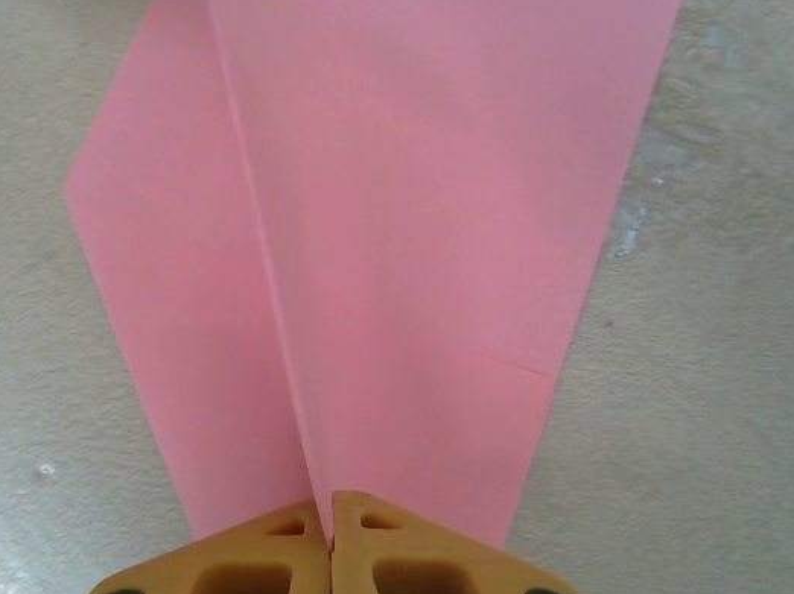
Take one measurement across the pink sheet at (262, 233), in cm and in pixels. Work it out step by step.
Real span ~ 9.8 cm
Opposite edges: (79, 228), (599, 244)
Apparent span = sqrt((599 - 79)**2 + (244 - 228)**2) = 520 px
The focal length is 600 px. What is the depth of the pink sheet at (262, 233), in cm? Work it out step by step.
Distance from the camera = focal length * real span / apparent span = 600 * 9.8 / 520 = 11.3 cm
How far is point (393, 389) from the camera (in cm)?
10.7
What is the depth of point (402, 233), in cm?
11.1
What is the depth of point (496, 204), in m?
0.112
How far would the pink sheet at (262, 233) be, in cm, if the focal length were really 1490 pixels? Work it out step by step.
Distance from the camera = focal length * real span / apparent span = 1490 * 9.8 / 520 = 28.1 cm
